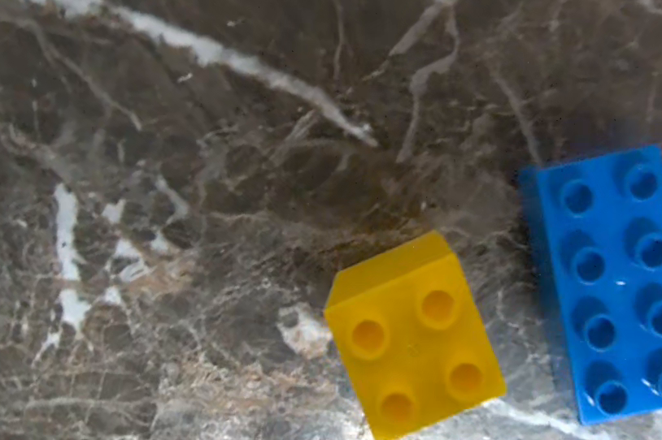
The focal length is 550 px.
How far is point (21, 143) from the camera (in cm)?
15.5
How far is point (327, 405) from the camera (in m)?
0.160
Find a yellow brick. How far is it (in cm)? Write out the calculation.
Location: (414, 348)
Edge pixels: (344, 364), (477, 310)
Apparent size = sqrt((477 - 344)**2 + (364 - 310)**2) = 144 px
True size ~ 3.2 cm
Distance = focal length * true size / apparent size = 550 * 3.2 / 144 = 12.2 cm
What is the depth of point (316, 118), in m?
0.155
